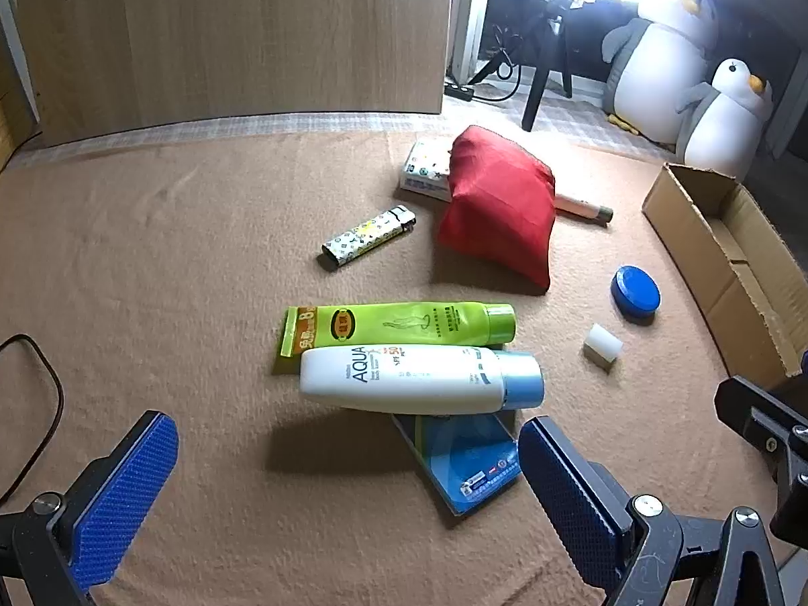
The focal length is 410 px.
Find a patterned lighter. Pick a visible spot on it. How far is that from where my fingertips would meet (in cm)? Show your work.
Where the fingertips would meet: at (348, 386), depth: about 13.1 cm
Patterned lighter: at (368, 237), depth: about 33.7 cm
Ahead = object depth - fingertip depth = 33.7 - 13.1 = 20.6 cm
Right of the fingertips: about 1.6 cm
Down from the fingertips: about -6.9 cm
Straight-line distance = sqrt(ahead^2 + right^2 + down^2) = sqrt(20.6^2 + 1.6^2 + (-6.9)^2) = 21.8 cm
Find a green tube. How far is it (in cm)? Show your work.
Pixel: (401, 324)
Opposite edges: (284, 332), (514, 318)
Size in the image = sqrt((514 - 284)^2 + (332 - 318)^2) = 230 px
Real size: about 16.1 cm
Distance from the camera = focal length * real size / size in the image = 410 * 16.1 / 230 = 28.7 cm
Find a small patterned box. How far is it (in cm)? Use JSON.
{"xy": [425, 166], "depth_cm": 37.6}
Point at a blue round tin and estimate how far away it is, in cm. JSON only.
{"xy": [635, 293], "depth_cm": 30.3}
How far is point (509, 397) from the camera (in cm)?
22.4
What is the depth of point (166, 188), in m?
0.398
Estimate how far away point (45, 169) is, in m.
0.443
